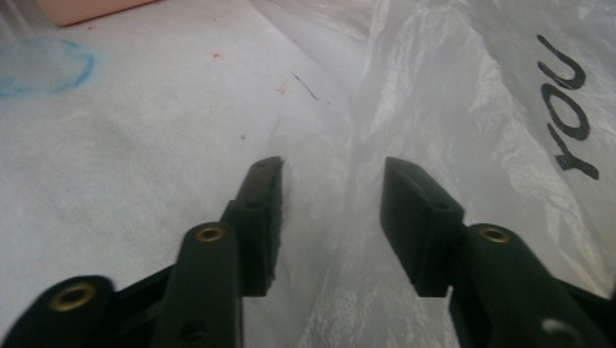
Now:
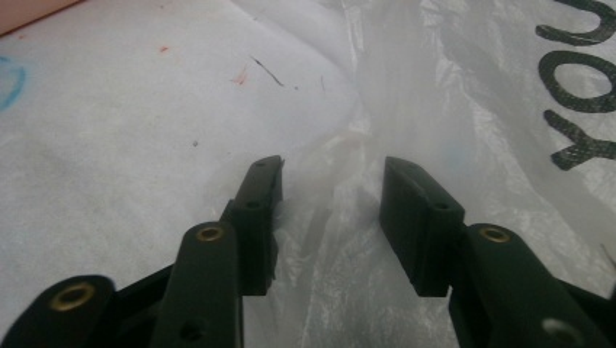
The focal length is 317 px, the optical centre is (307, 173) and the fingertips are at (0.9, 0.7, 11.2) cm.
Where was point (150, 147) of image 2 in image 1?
[204, 135]
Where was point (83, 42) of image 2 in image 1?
[145, 40]
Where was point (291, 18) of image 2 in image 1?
[325, 45]
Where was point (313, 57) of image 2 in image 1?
[342, 79]
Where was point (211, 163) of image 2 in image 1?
[256, 155]
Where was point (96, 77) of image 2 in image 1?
[157, 71]
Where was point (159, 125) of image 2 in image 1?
[211, 118]
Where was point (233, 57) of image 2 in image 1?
[276, 70]
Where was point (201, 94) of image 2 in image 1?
[248, 98]
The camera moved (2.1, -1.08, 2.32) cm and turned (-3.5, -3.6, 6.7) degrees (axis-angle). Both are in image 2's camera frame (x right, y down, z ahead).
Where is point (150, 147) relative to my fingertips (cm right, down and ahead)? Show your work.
Same point in image 1: (204, 135)
Lens distortion: small
With the camera's turn undone = (204, 135) rotated by (3.5, 3.6, -6.7) degrees = (220, 127)
Parallax in x = 220 − 150 = 70 px
Pixels from centre = 220 − 307 = -87 px
Depth = (focal length × move right − pixels from centre × move ahead) ÷ parallax = (317 × 2.1 − (-87) × 2.32) ÷ 70 = (665.7 − (-201.84)) ÷ 70 = 867.54 ÷ 70 = 12.4 cm
Right of the camera = (x − centre x) × depth ÷ focal length = (150 − 307) × 12.4 ÷ 317 = -6.1 cm
Down from the camera = (y − centre y) × depth ÷ focal length = (147 − 173) × 12.4 ÷ 317 = -1.0 cm
Offset = (right, down, depth) − fingertips = (-6.1, -1.0, 12.4) − (0.9, 0.7, 11.2) = (-7.0, -1.7, 1.2) cm
Between the fingers? no
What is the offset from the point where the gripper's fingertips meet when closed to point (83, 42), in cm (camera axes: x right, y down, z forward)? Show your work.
Same point in image 1: (145, 40)
Lens distortion: small
With the camera's turn undone = (145, 40) rotated by (3.5, 3.6, -6.7) degrees = (150, 40)
Parallax in x = 150 − 83 = 67 px
Pixels from centre = 150 − 307 = -157 px
Depth = (focal length × move right − pixels from centre × move ahead) ÷ parallax = (317 × 2.1 − (-157) × 2.32) ÷ 67 = (665.7 − (-364.24)) ÷ 67 = 1029.94 ÷ 67 = 15.4 cm
Right of the camera ≈ -11.0 cm
Down from the camera ≈ -6.5 cm
Offset = (right, down, depth) − fingertips = (-11.0, -6.5, 15.4) − (0.9, 0.7, 11.2) = (-11.9, -7.2, 4.2) cm
Between the fingers? no
